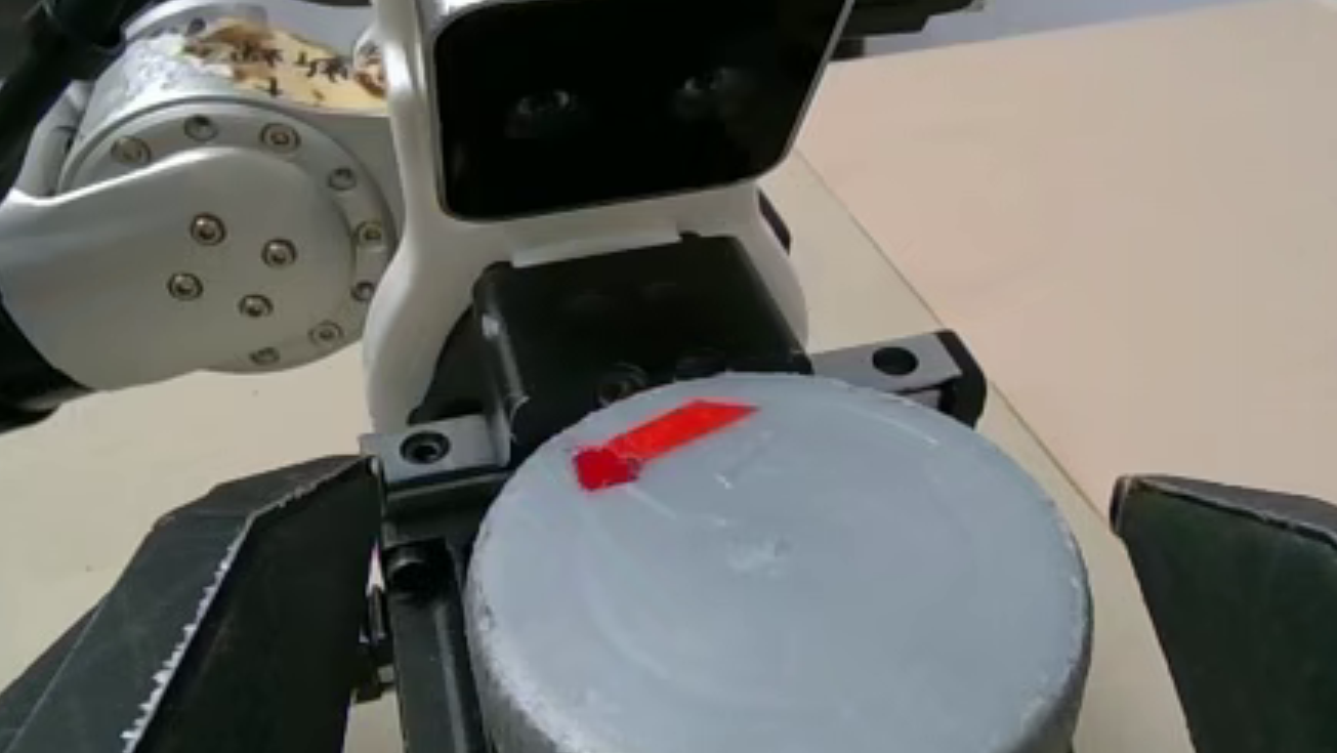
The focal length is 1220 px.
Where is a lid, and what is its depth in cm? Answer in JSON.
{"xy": [769, 600], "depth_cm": 8.4}
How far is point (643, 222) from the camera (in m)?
0.14
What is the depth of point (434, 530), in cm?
12.8
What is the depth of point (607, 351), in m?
0.14
